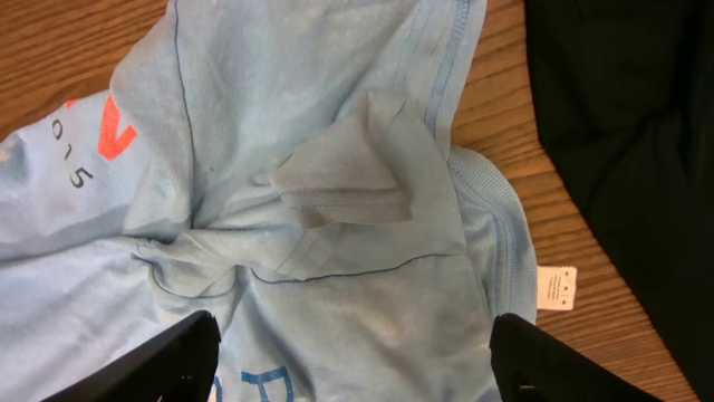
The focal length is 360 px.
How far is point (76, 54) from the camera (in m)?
0.201
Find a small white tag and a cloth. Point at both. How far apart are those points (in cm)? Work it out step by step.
Small white tag: pixel (556, 277), depth ≈ 20.7 cm
Cloth: pixel (249, 189), depth ≈ 19.2 cm
Gap in the image plane ≈ 17.9 cm
Depth gap = 20.7 − 19.2 = 1.5 cm
Straight-line distance = √(gap in the image plane² + depth gap²) = √(17.9² + 1.5²) = 18.0 cm
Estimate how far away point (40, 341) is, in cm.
22.1
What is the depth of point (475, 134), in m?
0.196
